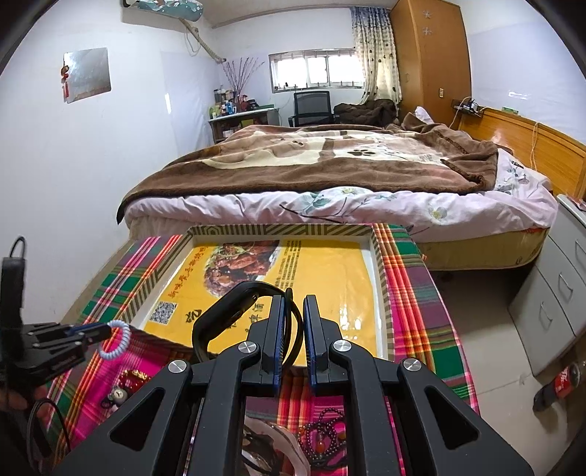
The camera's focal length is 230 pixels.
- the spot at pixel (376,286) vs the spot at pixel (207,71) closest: The spot at pixel (376,286).
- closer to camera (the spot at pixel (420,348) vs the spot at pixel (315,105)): The spot at pixel (420,348).
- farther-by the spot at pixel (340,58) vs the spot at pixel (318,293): 1.79 m.
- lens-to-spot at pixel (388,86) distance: 2.01 m.
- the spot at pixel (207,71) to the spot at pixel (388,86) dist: 2.14 m.
